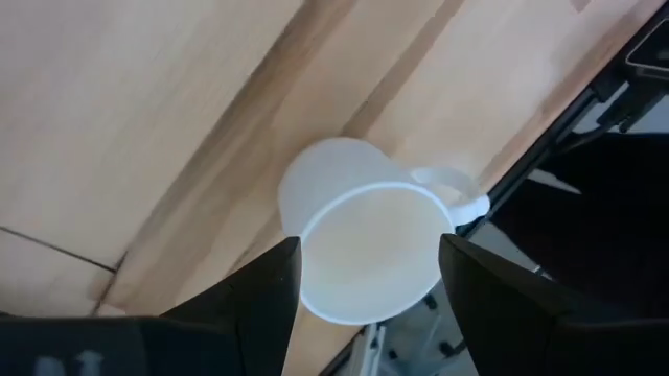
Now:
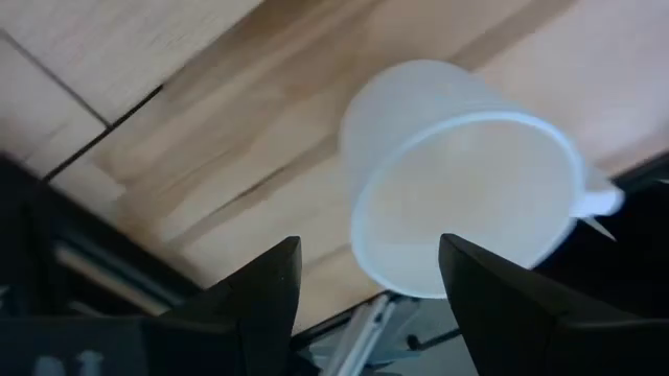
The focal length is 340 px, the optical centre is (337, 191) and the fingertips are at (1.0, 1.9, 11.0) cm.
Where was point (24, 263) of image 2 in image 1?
out of view
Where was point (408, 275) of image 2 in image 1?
[357, 310]
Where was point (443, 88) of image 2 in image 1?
[348, 161]
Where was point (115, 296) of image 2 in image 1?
out of view
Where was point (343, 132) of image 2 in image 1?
[280, 208]
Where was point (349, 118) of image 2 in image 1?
[281, 200]
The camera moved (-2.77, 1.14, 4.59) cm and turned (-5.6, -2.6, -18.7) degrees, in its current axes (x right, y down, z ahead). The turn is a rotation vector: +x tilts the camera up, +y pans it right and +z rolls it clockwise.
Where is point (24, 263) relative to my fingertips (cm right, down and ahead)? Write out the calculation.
Same point in image 1: out of view, so can't triangulate
Estimated depth ~ 19.2 cm
Right of the camera ~ -17.9 cm
Down from the camera ~ 4.1 cm
From the fingertips = (right, down, depth) - fingertips = (-17.9, 4.1, 19.2) - (1.0, 1.9, 11.0) = (-18.9, 2.2, 8.2) cm
Would the fingertips close on that exact spot? no
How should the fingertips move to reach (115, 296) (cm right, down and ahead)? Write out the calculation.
Same point in image 1: out of view, so can't triangulate
Estimated depth ~ 23.6 cm
Right of the camera ~ -15.6 cm
Down from the camera ~ 7.4 cm
From the fingertips = (right, down, depth) - fingertips = (-15.6, 7.4, 23.6) - (1.0, 1.9, 11.0) = (-16.6, 5.5, 12.6) cm
Would the fingertips close on that exact spot? no
